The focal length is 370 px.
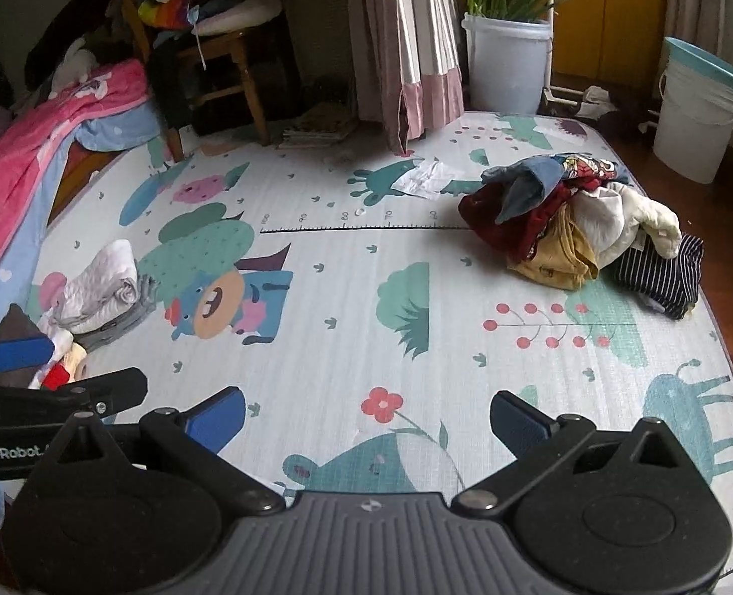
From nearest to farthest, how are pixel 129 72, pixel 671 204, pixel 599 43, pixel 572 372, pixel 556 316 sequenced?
pixel 572 372, pixel 556 316, pixel 671 204, pixel 129 72, pixel 599 43

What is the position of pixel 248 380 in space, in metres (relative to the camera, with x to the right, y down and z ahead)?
(-0.196, 0.137, 0.586)

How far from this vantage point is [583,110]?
111.1 centimetres

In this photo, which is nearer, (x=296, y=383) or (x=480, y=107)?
(x=296, y=383)

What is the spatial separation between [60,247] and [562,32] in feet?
6.31

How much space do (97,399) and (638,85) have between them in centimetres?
197.8

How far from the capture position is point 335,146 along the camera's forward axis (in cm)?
108.1

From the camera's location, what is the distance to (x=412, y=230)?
2.563 feet

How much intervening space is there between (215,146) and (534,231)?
1.18 m

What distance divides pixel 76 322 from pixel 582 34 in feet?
6.38

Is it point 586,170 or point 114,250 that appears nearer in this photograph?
point 586,170

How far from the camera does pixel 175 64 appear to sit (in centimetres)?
91.7

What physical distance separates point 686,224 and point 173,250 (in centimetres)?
137.1

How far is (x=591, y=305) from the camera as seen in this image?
60.1cm

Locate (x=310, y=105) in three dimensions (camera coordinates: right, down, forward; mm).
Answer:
(-221, -751, 1312)

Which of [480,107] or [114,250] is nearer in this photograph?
[114,250]

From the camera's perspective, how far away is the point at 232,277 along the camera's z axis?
2.469 feet

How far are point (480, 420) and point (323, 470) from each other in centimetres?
23.5

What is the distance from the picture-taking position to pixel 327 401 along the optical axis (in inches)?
21.59

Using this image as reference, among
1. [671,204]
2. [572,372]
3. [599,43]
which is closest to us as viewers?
[572,372]

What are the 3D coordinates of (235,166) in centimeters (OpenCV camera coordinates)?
(-42.5, -42.6, 110.5)

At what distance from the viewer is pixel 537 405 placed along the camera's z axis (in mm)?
500

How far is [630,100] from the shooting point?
1067 mm
